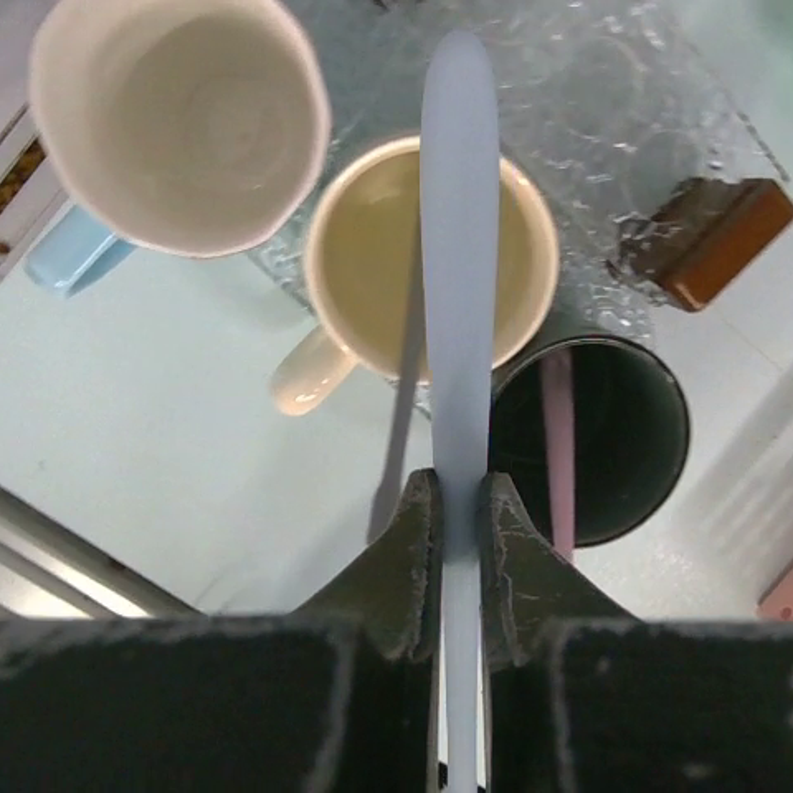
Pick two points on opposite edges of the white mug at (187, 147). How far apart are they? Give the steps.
Real size ≈ 7.8 cm
Edges: (45, 147), (326, 147)
Apparent size = 326 − 45 = 281 px
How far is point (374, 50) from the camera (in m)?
0.310
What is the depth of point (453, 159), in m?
0.101
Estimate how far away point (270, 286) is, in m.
0.333
